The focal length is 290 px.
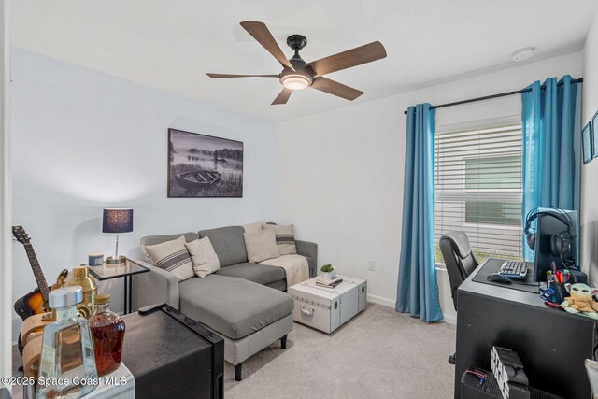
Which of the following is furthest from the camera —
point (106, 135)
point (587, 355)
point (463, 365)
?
point (106, 135)

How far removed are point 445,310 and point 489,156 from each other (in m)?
1.61

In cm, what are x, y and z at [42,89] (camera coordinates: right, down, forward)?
(-217, -93, 245)

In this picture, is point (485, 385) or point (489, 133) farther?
point (489, 133)

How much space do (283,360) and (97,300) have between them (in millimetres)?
1893

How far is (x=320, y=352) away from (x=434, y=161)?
7.05 feet

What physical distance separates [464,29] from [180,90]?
2.74m

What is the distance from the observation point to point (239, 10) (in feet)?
6.04

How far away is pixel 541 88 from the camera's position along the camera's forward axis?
2404 mm

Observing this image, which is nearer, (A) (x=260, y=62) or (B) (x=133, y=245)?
(A) (x=260, y=62)

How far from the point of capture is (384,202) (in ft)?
11.2

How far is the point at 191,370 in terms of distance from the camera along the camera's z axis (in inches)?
30.9

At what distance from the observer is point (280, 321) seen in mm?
2355

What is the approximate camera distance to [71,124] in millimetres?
2605

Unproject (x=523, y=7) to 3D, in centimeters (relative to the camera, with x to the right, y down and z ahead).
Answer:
(139, -119, 180)

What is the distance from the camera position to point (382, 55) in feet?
5.80

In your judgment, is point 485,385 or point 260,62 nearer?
point 485,385

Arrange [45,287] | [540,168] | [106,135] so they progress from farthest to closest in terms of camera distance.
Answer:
[106,135], [540,168], [45,287]

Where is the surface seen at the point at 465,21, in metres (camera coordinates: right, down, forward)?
(1.11, -1.19, 1.93)

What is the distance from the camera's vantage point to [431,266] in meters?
2.96

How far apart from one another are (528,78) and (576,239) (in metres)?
1.41

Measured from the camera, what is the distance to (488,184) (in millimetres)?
2791

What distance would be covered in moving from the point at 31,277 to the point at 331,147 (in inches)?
132
